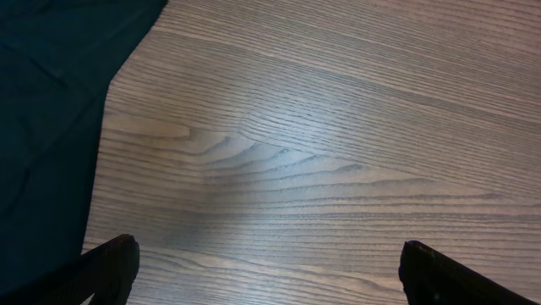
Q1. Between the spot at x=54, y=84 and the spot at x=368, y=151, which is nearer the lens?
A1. the spot at x=54, y=84

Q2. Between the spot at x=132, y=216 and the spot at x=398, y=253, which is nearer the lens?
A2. the spot at x=132, y=216

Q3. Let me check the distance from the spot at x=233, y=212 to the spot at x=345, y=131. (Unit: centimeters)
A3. about 14.6 cm

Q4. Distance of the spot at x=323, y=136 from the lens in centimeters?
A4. about 29.5 cm

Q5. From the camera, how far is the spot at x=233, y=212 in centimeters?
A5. about 28.2 cm

